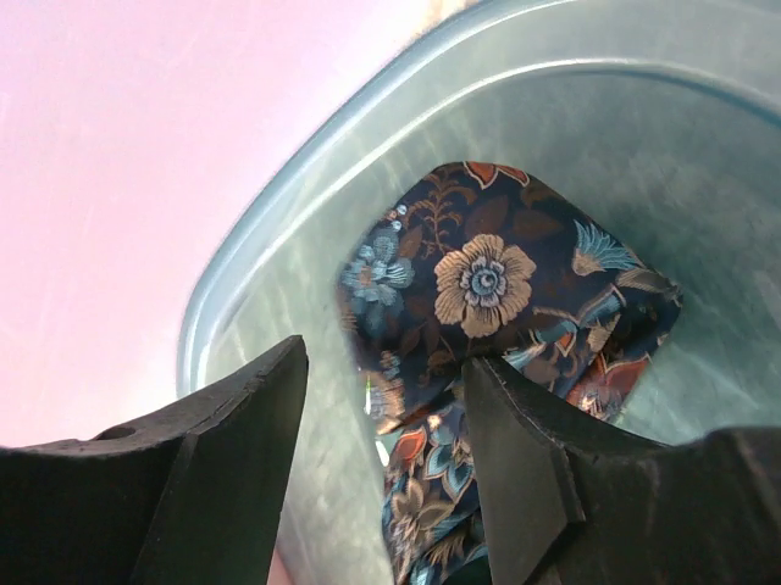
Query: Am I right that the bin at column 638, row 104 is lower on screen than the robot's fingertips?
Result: no
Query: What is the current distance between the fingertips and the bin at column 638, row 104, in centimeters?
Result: 11.0 cm
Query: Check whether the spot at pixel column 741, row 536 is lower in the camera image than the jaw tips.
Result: yes
